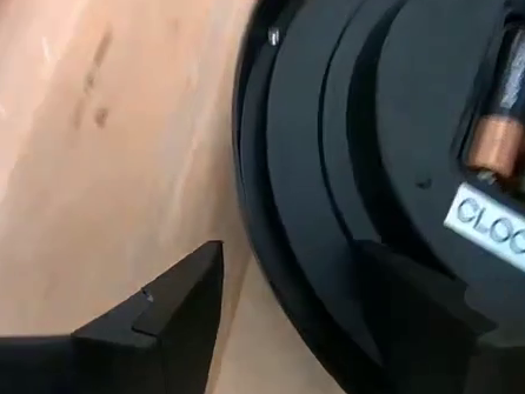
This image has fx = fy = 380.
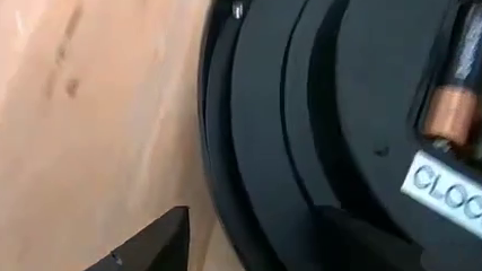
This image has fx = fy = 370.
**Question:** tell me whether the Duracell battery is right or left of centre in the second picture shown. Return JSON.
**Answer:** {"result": "right"}

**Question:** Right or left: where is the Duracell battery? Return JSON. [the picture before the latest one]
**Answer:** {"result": "right"}

